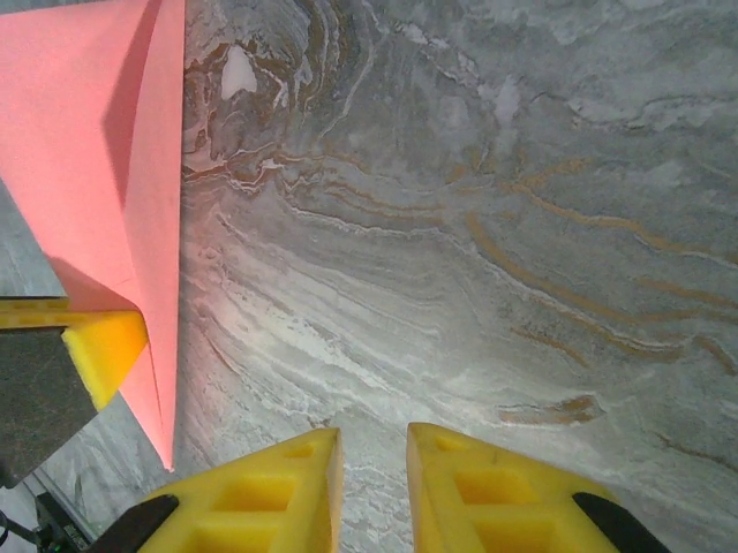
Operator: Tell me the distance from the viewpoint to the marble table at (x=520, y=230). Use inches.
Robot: 4.0 inches
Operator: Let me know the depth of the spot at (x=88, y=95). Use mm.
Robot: 177 millimeters
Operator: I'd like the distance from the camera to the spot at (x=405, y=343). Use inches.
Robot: 5.0 inches
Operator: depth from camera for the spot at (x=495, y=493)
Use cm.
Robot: 7.2 centimeters
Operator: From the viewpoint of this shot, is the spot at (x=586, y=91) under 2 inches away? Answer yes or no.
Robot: no
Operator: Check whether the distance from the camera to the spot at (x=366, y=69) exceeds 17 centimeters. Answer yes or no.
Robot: no
